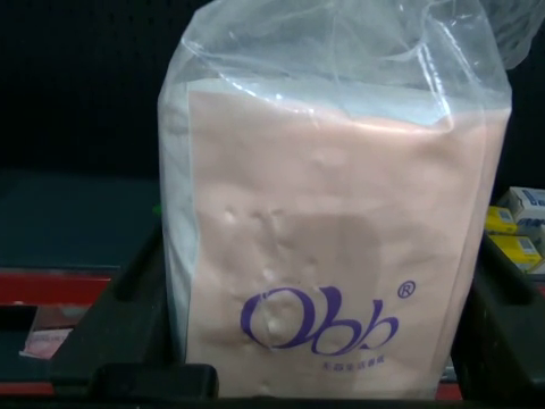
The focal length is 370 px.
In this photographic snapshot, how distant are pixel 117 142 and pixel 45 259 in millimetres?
156

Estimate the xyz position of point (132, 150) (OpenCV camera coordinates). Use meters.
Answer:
(-0.176, -0.068, 0.469)

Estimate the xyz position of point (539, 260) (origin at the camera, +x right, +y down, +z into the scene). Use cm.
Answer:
(30.3, 6.4, 41.7)

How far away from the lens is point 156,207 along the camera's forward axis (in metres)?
0.457

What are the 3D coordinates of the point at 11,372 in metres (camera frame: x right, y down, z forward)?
(-0.474, 0.305, 0.683)

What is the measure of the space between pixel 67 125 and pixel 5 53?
0.090 m

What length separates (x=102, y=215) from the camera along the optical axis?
44.2cm

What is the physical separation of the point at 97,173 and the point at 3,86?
0.132 m

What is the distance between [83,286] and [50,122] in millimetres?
197

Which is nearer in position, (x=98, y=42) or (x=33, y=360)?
(x=98, y=42)

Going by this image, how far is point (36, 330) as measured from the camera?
71.2cm

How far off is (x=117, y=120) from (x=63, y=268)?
17.7 centimetres

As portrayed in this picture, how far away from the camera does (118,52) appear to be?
0.394 m

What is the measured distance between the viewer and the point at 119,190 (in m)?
0.467

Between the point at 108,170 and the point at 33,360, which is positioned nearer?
the point at 108,170

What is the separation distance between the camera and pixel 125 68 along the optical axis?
404mm

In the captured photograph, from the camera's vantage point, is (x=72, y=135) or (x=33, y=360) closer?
(x=72, y=135)

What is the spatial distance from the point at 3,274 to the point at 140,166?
188mm

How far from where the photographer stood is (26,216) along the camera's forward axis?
42.9cm

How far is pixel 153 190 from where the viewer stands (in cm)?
47.4

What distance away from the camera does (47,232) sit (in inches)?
16.58
